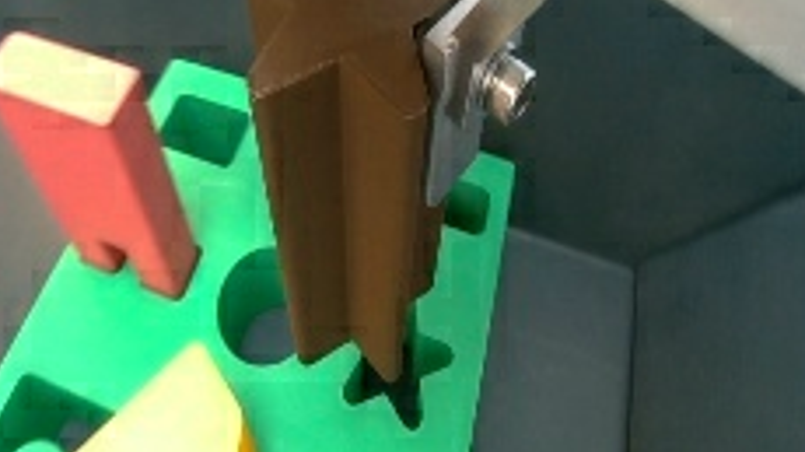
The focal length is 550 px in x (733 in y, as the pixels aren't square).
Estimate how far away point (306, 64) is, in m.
0.111
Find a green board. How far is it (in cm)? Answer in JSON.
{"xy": [327, 450], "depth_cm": 25.2}
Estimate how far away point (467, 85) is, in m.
0.108
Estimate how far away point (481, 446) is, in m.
0.302
